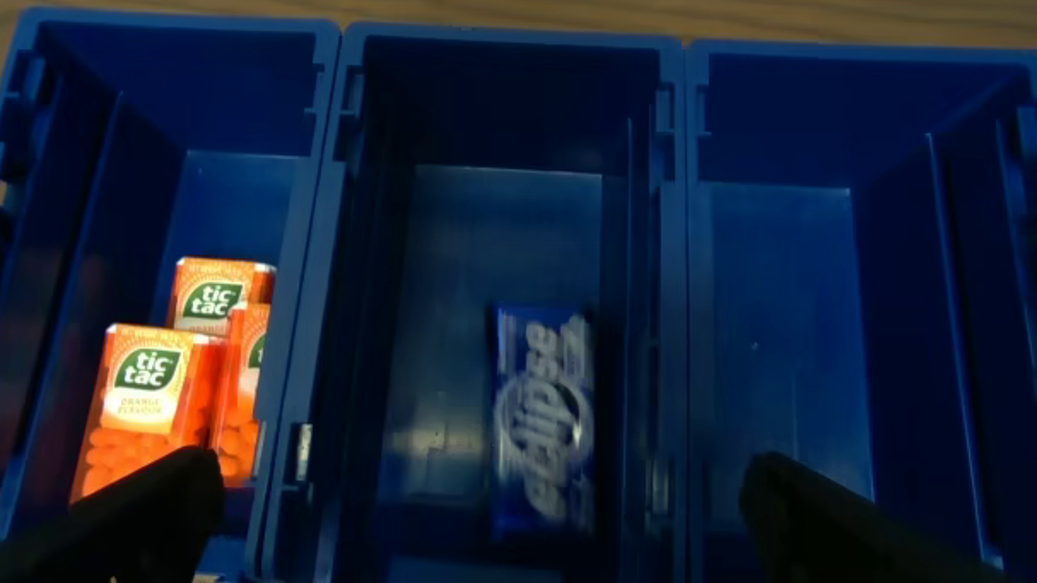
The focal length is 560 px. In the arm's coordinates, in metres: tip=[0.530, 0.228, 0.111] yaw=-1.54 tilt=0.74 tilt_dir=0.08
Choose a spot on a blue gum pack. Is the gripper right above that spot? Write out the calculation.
Blue gum pack: pixel (539, 416)
Spot straight below the gripper: (499, 439)
Gap right in the image ≈ 0.013 m
Gap up in the image ≈ 0.008 m
Image right, in the arm's axes = (cos(yaw), sin(yaw)) = (cos(-1.54), sin(-1.54)) = (0.031, -1.000)
Image up, in the arm's axes = (-sin(yaw), cos(yaw)) = (1.000, 0.031)
Move = gap right × image right + gap up × image up = 0.013 × (0.031, -1.000) + 0.008 × (1.000, 0.031) = (0.008, -0.013) m
New position = tip + move = (0.530, 0.228) + (0.008, -0.013) = (0.538, 0.215) m
Length of the move = √(0.008² + (-0.013)²) = 0.015 m
Lined up (within 0.02 m)? 0.015 < 0.02, so yes
